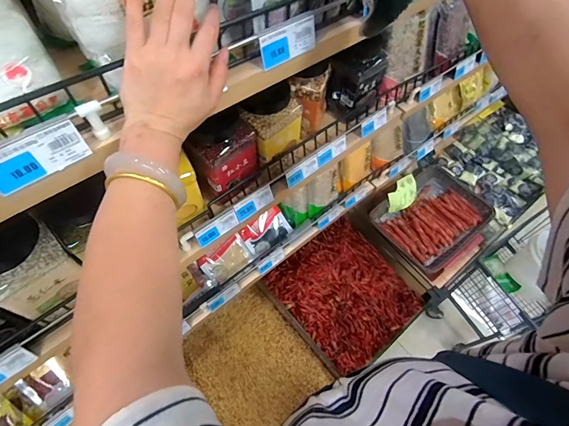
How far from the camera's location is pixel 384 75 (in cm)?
76.4

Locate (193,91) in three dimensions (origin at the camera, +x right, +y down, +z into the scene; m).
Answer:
(-0.087, -0.117, 0.334)

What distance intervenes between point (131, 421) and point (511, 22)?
1.267ft

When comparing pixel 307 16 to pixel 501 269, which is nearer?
pixel 307 16

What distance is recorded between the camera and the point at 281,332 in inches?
44.96

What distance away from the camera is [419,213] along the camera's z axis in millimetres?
1255

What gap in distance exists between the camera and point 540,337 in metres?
0.26

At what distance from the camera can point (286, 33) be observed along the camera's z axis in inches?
15.84

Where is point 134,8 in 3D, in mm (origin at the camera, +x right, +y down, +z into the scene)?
(-129, -177, 303)

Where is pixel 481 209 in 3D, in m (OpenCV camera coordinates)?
(0.740, -0.013, 1.278)

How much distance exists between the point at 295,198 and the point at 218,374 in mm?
605

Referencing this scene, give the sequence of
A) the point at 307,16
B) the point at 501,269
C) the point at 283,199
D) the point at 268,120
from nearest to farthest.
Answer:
the point at 307,16
the point at 268,120
the point at 283,199
the point at 501,269

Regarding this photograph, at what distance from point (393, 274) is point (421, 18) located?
31.39 inches

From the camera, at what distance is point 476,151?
1.61 m

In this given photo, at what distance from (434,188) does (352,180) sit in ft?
1.70

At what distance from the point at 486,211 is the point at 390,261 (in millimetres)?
428

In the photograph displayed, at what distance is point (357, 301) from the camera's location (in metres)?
1.12

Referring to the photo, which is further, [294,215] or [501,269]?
[501,269]

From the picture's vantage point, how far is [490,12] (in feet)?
0.93

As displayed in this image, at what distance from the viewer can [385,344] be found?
1080 mm

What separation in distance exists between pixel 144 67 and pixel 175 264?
17.8 cm

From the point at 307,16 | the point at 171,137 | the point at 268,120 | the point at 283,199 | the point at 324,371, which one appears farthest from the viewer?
the point at 324,371

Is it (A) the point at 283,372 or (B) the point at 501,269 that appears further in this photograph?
(B) the point at 501,269
